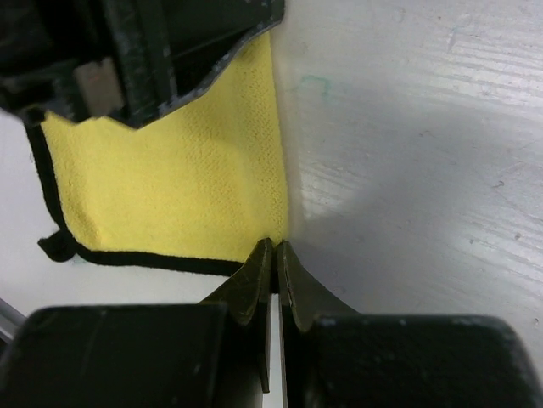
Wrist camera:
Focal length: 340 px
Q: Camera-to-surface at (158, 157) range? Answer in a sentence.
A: The camera sees the surface at (158, 157) at a depth of 0.161 m.
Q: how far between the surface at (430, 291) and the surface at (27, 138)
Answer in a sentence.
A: In the real scene, the surface at (430, 291) and the surface at (27, 138) are separated by 0.250 m, point to point.
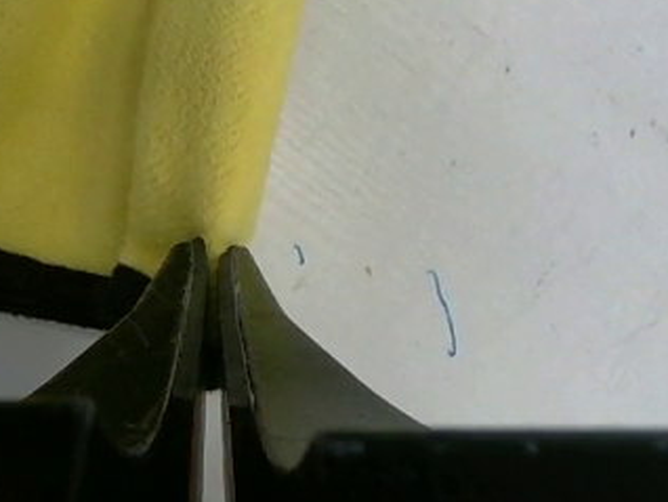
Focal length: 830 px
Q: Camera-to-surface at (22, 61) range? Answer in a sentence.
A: The camera sees the surface at (22, 61) at a depth of 0.158 m.
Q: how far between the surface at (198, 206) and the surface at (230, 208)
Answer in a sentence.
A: In the real scene, the surface at (198, 206) and the surface at (230, 208) are separated by 0.006 m, point to point.
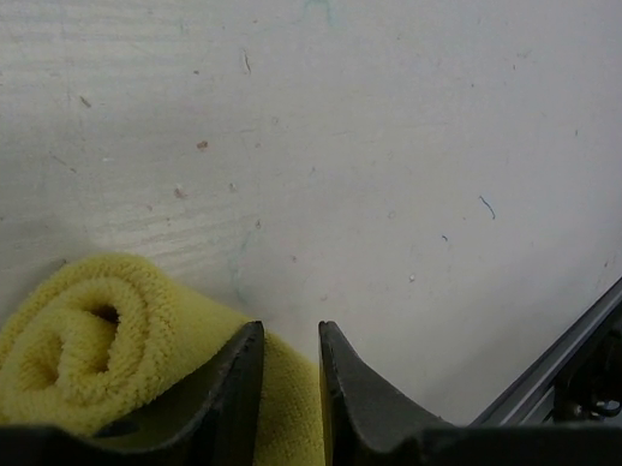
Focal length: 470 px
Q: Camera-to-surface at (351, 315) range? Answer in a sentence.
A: The camera sees the surface at (351, 315) at a depth of 0.189 m.
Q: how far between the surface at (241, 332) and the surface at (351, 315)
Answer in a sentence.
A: In the real scene, the surface at (241, 332) and the surface at (351, 315) are separated by 0.068 m, point to point.
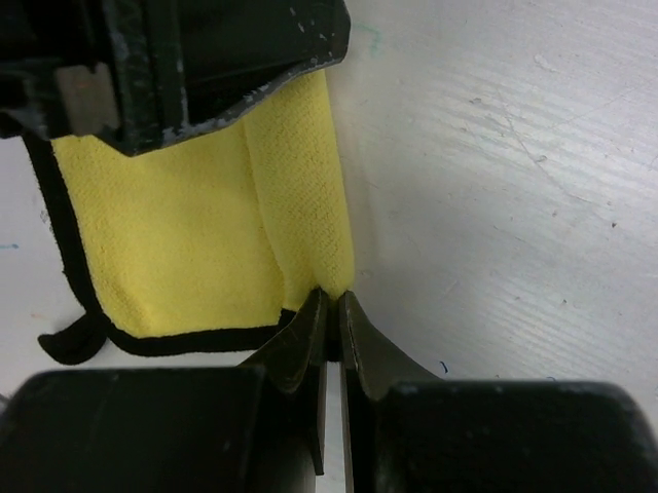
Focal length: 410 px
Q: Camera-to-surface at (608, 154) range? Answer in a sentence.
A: The camera sees the surface at (608, 154) at a depth of 0.131 m.
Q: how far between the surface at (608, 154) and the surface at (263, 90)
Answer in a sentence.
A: In the real scene, the surface at (608, 154) and the surface at (263, 90) are separated by 0.112 m, point to point.
